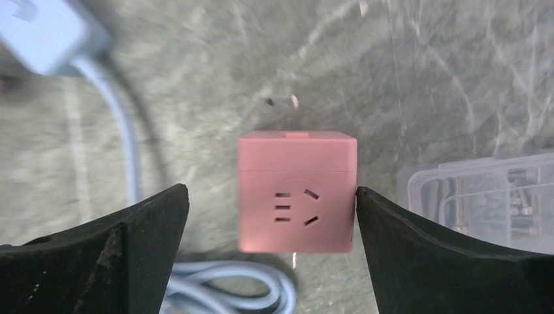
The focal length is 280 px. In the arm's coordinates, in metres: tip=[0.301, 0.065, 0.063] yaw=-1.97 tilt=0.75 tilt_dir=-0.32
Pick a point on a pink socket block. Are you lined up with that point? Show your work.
Pink socket block: pixel (296, 165)
Going straight down, the gripper lands at: (271, 191)
Offset right in the image ≈ 0.014 m
Offset up in the image ≈ 0.016 m
Image right, in the arm's axes = (cos(yaw), sin(yaw)) = (cos(-1.97), sin(-1.97)) = (-0.389, -0.921)
Image up, in the arm's axes = (-sin(yaw), cos(yaw)) = (0.921, -0.389)
Move = offset right · image right + offset up · image up = 0.014 · (-0.389, -0.921) + 0.016 · (0.921, -0.389) = (0.009, -0.019) m
New position = tip + move = (0.301, 0.065) + (0.009, -0.019) = (0.310, 0.046) m
Length of the move = √(0.009² + (-0.019)²) = 0.021 m
Lined up (within 0.02 m)? 0.021 ≥ 0.02, so no
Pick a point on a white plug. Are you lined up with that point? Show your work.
White plug: pixel (52, 33)
Going straight down, the gripper lands at: (271, 191)
Offset right in the image ≈ -0.129 m
Offset up in the image ≈ 0.088 m
Image right, in the arm's axes = (cos(yaw), sin(yaw)) = (cos(-1.97), sin(-1.97)) = (-0.389, -0.921)
Image up, in the arm's axes = (-sin(yaw), cos(yaw)) = (0.921, -0.389)
Move = offset right · image right + offset up · image up = -0.129 · (-0.389, -0.921) + 0.088 · (0.921, -0.389) = (0.131, 0.085) m
New position = tip + move = (0.301, 0.065) + (0.131, 0.085) = (0.432, 0.150) m
Length of the move = √(0.131² + 0.085²) = 0.156 m
Lined up (within 0.02 m)? 0.156 ≥ 0.02, so no
